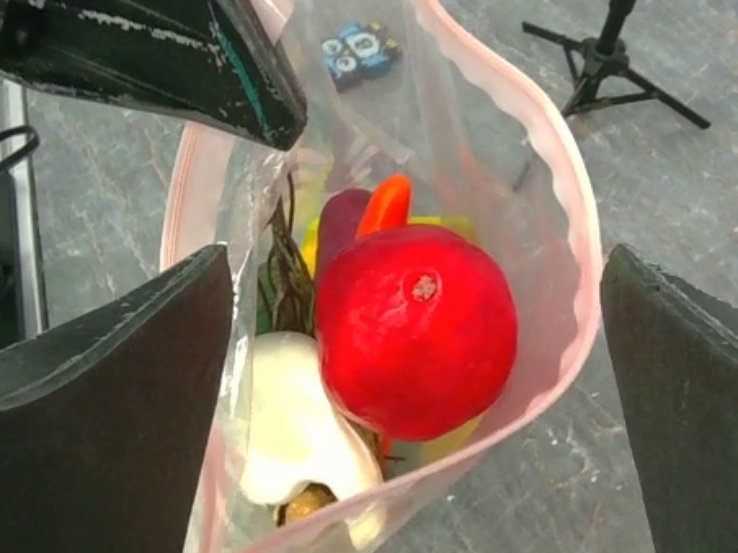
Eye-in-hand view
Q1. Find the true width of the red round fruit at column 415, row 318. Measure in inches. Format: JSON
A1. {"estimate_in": 2.5}

